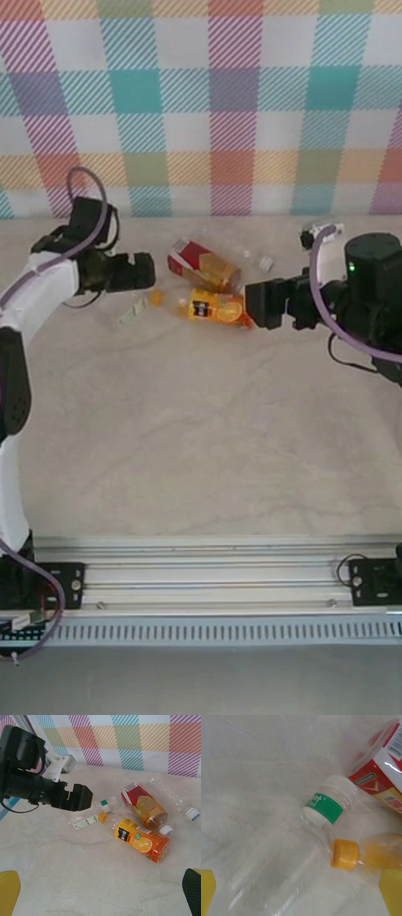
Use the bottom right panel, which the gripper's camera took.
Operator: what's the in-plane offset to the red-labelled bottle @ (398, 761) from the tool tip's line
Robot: The horizontal and vertical correction to target the red-labelled bottle @ (398, 761) is 9.5 centimetres to the right and 5.2 centimetres up.
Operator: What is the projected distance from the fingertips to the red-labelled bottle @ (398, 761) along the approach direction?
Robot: Ignoring sideways offset, the red-labelled bottle @ (398, 761) is ahead of the fingertips along the tool axis by 9.0 centimetres.
